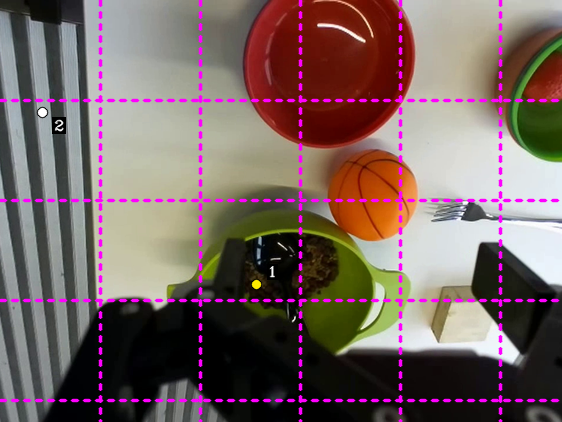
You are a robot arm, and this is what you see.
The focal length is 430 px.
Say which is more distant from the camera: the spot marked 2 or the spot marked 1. The spot marked 2
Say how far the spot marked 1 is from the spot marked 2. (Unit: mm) ~933 mm
